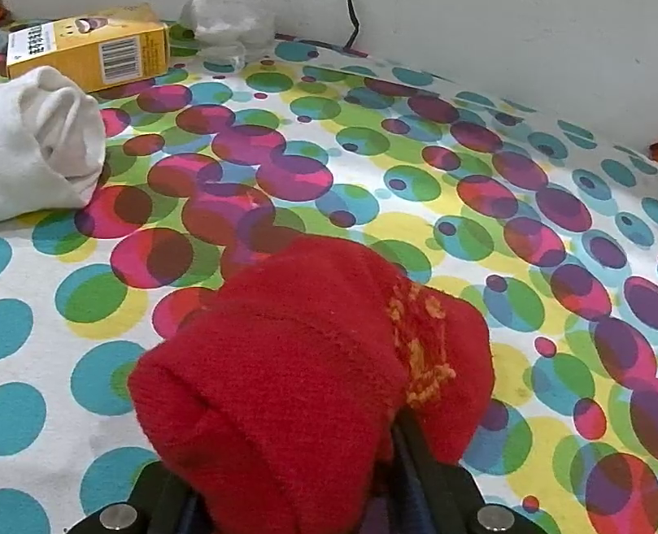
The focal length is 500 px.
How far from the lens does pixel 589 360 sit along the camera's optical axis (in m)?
0.155

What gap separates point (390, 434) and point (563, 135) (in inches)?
9.28

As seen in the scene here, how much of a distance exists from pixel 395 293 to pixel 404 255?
0.066 m

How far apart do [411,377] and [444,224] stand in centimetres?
10.0

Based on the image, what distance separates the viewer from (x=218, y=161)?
200mm

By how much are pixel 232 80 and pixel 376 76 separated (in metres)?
0.080

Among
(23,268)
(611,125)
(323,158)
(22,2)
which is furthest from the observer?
(22,2)

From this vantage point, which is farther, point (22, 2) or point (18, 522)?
point (22, 2)

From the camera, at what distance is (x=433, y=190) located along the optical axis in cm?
20.5

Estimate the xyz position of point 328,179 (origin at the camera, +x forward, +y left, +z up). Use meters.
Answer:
(0.201, 0.000, 0.035)

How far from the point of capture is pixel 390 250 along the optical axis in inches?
6.97

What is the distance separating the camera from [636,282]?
0.186m

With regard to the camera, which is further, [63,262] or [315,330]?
[63,262]

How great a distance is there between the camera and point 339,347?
8.9 centimetres

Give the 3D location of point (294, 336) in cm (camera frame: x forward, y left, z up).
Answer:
(8.7, 0.6, -1.2)

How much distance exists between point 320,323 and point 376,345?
0.012 metres

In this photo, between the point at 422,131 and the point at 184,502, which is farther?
the point at 422,131

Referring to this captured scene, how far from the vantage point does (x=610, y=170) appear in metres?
0.246

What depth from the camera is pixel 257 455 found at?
0.245 ft

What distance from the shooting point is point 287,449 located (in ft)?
0.246

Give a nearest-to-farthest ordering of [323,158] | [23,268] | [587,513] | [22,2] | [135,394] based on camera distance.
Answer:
[135,394]
[587,513]
[23,268]
[323,158]
[22,2]

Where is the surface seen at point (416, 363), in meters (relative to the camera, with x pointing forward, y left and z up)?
(0.105, -0.019, -0.021)

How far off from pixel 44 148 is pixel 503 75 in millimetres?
249
